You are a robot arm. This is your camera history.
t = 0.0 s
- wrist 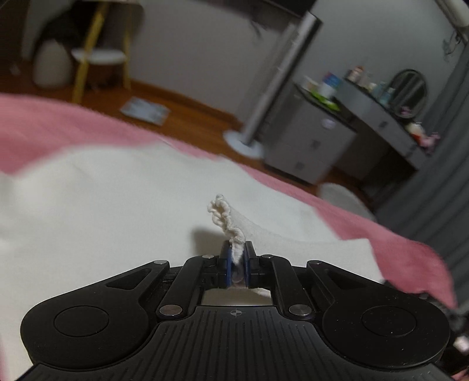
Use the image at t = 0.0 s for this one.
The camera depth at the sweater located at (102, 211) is twenty-one centimetres.
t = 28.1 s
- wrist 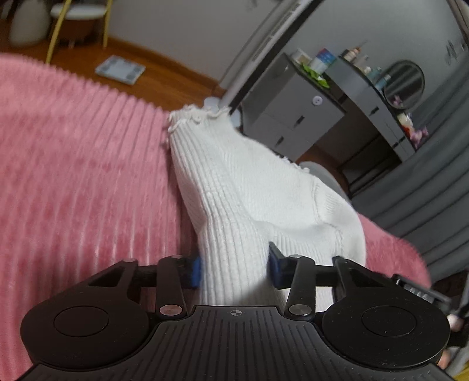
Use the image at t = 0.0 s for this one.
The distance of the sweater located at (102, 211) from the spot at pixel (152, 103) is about one hundred thirty-eight centimetres.
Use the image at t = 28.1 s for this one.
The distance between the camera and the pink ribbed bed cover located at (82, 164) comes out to fourteen centimetres.
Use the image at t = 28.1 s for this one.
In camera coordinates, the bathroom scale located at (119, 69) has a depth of ninety-seven centimetres.
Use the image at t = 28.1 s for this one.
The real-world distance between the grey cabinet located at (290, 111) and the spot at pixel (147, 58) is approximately one hundred centimetres.
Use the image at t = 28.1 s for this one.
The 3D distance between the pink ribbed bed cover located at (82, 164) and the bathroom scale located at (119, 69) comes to one hundred twenty-one centimetres.
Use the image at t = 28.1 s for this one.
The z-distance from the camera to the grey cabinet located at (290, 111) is one hundred nine centimetres.
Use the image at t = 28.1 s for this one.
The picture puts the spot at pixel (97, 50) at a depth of ninety-six centimetres.
